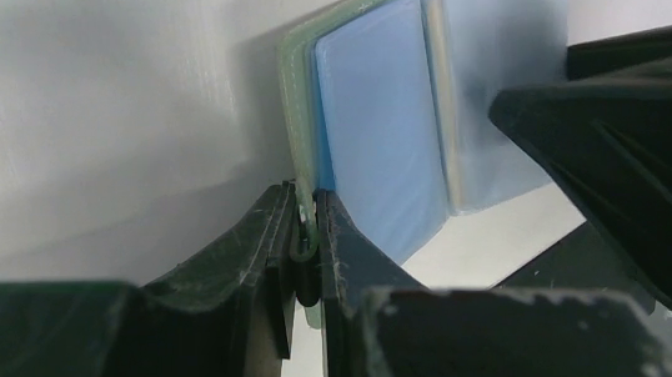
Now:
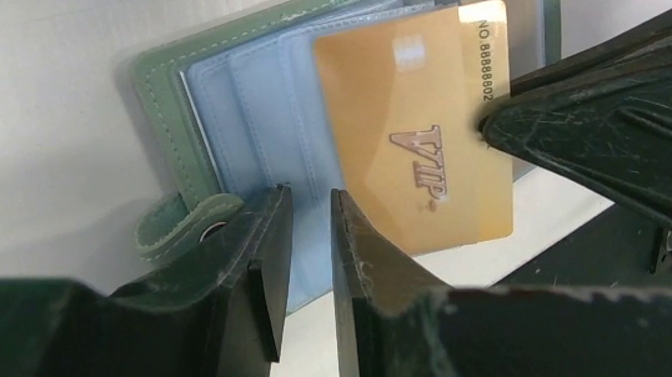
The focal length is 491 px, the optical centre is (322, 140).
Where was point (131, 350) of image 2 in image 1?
on the gripper
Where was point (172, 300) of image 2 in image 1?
on the gripper
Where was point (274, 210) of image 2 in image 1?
on the gripper
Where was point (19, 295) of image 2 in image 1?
on the gripper
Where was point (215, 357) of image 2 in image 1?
on the gripper
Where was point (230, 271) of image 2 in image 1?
on the gripper
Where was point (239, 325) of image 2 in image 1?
on the gripper
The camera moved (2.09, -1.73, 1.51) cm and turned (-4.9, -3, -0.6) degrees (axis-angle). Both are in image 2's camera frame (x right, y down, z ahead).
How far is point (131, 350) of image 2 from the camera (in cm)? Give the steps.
In image 1: it moves with the camera, so can't triangulate
Estimated depth ≈ 4.4 cm
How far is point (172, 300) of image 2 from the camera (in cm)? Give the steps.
In image 1: it moves with the camera, so can't triangulate
Estimated depth ≈ 6.5 cm
